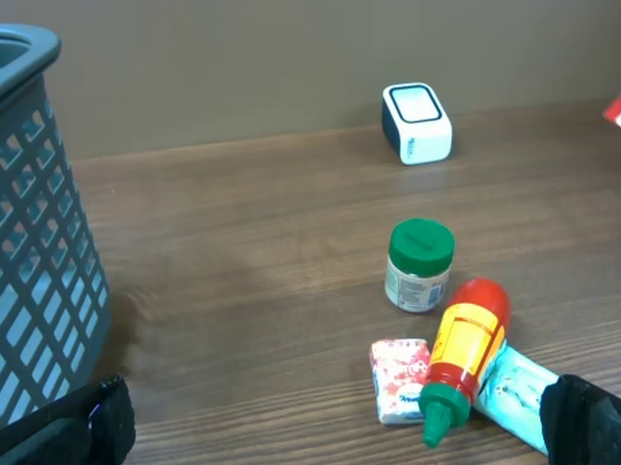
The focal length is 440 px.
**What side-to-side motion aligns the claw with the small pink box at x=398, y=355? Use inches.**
2.0 inches to the right

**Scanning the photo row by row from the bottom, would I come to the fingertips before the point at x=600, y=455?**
no

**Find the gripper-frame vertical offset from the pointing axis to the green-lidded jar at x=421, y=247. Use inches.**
4.9 inches down

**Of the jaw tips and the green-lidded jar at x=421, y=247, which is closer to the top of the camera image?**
the green-lidded jar at x=421, y=247

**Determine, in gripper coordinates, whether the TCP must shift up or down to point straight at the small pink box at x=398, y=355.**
down

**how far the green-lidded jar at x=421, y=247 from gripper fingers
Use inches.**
~14.0 inches

